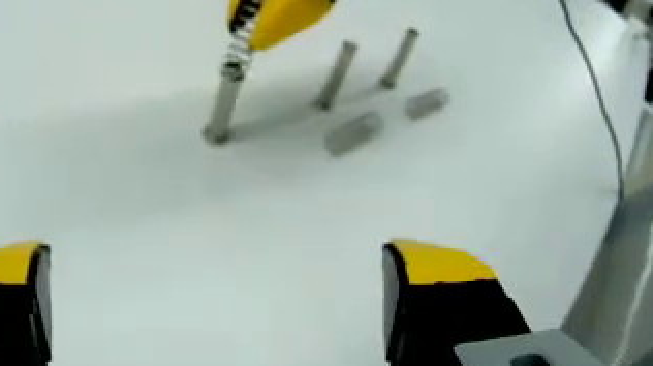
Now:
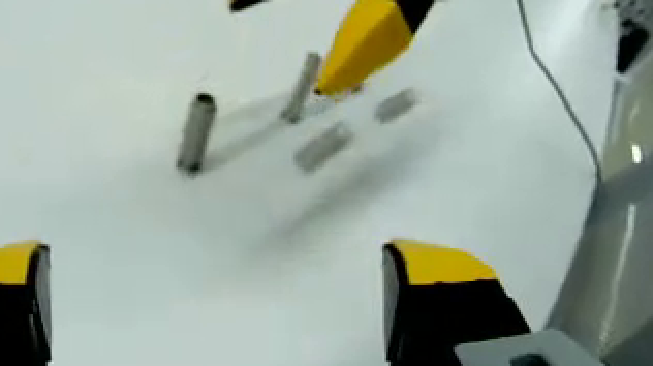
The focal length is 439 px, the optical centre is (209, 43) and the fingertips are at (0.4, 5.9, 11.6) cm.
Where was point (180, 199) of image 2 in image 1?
[204, 172]
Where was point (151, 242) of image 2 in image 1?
[172, 210]
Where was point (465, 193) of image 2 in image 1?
[491, 193]
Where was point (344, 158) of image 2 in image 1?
[373, 147]
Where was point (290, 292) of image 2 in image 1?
[309, 278]
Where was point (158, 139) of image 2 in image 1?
[185, 113]
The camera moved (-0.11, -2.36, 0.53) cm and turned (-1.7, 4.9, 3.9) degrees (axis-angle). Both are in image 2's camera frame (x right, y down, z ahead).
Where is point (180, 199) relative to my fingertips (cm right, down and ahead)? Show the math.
Match in image 1: (204, 172)
Lens distortion: too large to triangulate
Depth ~ 24.6 cm
Right of the camera ~ -1.7 cm
Down from the camera ~ 9.1 cm
From the fingertips = (right, down, depth) - fingertips = (-1.7, 9.1, 24.6) - (0.4, 5.9, 11.6) = (-2.1, 3.2, 13.0) cm
Between the fingers? no
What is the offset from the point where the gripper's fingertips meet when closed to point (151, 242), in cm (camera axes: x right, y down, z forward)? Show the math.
Match in image 1: (172, 210)
Lens distortion: too large to triangulate
Depth ~ 21.8 cm
Right of the camera ~ -3.1 cm
Down from the camera ~ 10.7 cm
From the fingertips = (right, down, depth) - fingertips = (-3.1, 10.7, 21.8) - (0.4, 5.9, 11.6) = (-3.5, 4.8, 10.2) cm
Between the fingers? no
